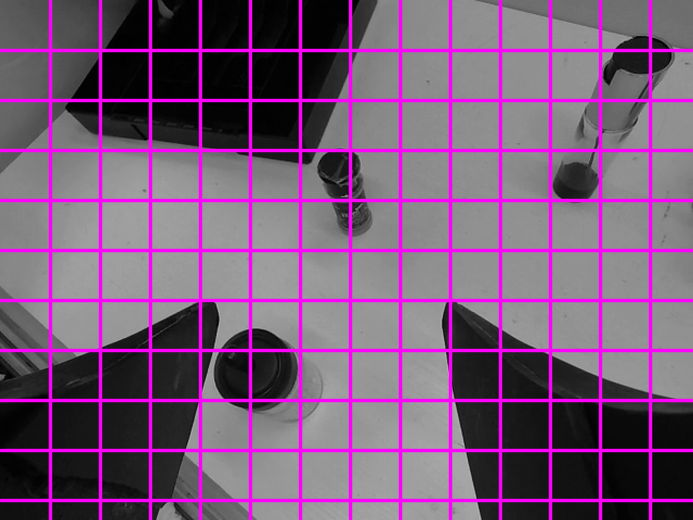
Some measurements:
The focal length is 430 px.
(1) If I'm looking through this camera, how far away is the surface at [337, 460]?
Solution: Around 39.0 centimeters.
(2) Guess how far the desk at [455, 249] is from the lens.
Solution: Around 45.6 centimeters.
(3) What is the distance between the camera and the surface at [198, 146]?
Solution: Around 58.9 centimeters.
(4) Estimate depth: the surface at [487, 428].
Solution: Around 10.6 centimeters.
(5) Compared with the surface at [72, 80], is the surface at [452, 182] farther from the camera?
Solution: No.
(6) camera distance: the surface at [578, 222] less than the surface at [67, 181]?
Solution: Yes.
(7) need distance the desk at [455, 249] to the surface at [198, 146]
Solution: Around 37.9 centimeters.
